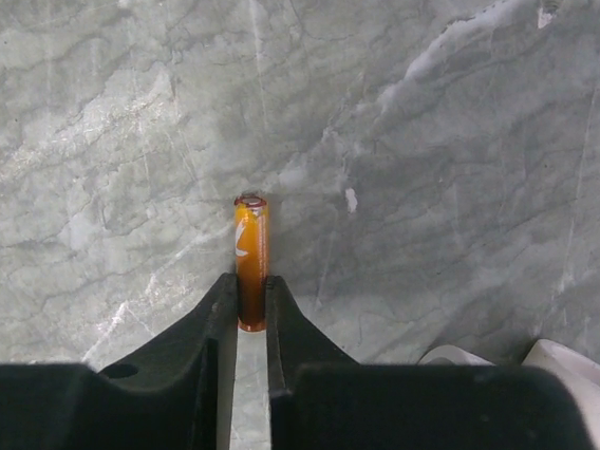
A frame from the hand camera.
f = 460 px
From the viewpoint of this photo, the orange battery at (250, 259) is one hundred thirty-nine millimetres away.
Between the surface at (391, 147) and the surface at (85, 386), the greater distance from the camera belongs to the surface at (391, 147).
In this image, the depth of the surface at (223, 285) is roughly one hundred twenty-eight millimetres.
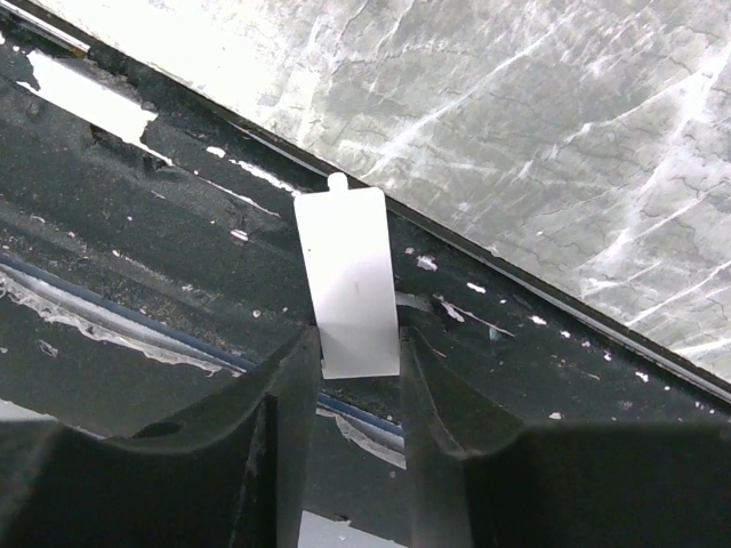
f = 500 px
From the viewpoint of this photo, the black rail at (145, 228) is one hundred thirty-eight millimetres away.
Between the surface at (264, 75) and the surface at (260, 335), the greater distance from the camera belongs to the surface at (260, 335).
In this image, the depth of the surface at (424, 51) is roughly one hundred thirteen millimetres.
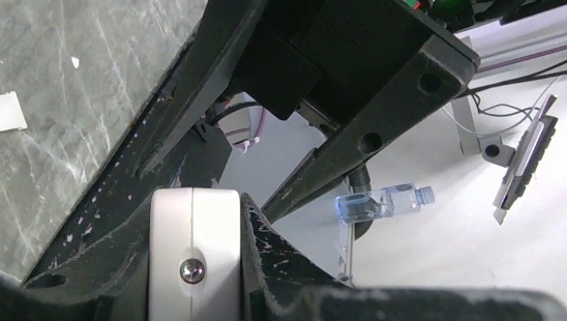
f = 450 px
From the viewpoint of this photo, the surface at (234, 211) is ninety-six millimetres away.
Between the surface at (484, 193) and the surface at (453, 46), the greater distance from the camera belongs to the surface at (484, 193).
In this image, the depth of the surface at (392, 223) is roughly one thousand one hundred seventy-six millimetres.
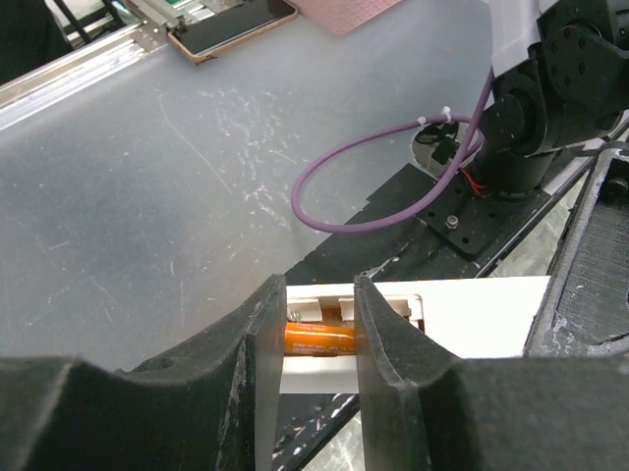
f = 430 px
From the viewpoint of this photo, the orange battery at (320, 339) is one hundred forty millimetres away.
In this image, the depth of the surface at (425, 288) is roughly one hundred fifty millimetres.
